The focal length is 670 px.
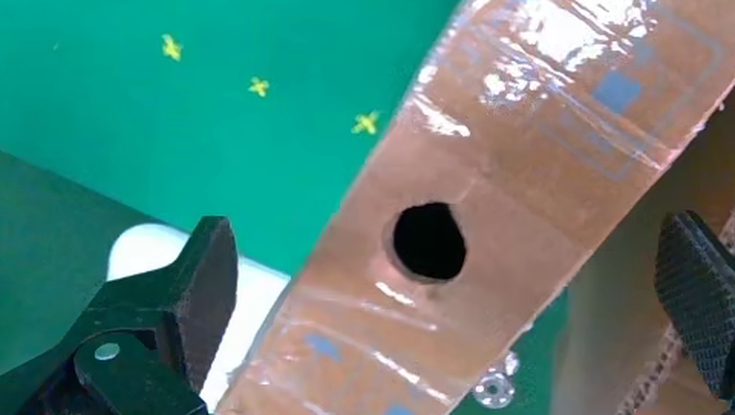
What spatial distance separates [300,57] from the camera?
1.301ft

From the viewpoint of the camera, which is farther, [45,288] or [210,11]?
[45,288]

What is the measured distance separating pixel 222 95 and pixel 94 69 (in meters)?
0.093

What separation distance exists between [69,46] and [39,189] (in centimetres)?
12.4

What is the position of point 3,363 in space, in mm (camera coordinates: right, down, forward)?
(-326, 140, 619)

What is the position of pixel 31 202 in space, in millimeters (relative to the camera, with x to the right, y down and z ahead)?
(-253, -4, 517)

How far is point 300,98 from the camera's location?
409 millimetres

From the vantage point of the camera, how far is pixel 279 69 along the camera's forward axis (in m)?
0.404

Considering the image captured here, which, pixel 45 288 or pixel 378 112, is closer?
pixel 378 112

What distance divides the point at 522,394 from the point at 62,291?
370mm

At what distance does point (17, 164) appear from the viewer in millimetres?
506

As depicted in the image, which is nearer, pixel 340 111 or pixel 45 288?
pixel 340 111

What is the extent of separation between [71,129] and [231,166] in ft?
0.400

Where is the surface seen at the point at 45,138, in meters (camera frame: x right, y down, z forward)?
(-0.228, -0.049, 0.485)

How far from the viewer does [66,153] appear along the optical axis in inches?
19.10

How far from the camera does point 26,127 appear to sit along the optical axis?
48.5 centimetres

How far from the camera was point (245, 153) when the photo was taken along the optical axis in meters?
0.439

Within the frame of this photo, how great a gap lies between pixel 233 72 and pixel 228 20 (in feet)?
0.104

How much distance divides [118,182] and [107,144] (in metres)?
0.029

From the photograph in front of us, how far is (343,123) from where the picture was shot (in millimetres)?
408

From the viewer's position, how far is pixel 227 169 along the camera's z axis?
44.9cm
